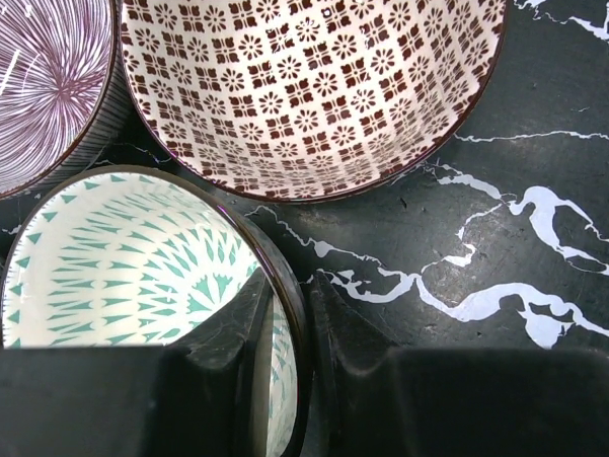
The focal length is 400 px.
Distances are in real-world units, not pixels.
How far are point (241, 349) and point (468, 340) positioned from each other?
0.121 meters

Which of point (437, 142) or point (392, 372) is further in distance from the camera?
point (437, 142)

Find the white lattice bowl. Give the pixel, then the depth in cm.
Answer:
(315,76), 16.4 cm

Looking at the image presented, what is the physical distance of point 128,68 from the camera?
12.3 cm

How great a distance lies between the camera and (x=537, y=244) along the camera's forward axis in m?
0.162

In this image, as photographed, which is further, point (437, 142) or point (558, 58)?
point (558, 58)

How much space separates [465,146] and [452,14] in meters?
0.055

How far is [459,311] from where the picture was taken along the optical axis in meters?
0.166

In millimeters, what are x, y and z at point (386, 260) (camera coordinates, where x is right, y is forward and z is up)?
(35, 170, -14)

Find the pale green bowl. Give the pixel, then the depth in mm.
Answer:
(123, 258), 149 mm

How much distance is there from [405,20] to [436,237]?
8.6 cm

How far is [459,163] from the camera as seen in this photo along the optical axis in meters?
0.166

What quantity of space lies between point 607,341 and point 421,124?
0.391 ft

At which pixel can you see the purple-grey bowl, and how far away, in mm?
(36, 76), 177 mm

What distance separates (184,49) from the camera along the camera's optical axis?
0.146 meters

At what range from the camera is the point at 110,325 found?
152mm

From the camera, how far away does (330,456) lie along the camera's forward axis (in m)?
0.076

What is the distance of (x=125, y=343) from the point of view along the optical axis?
0.155 meters

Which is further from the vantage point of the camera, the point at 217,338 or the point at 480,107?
the point at 480,107

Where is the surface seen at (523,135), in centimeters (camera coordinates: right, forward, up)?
(9.0, 16.3, 3.8)
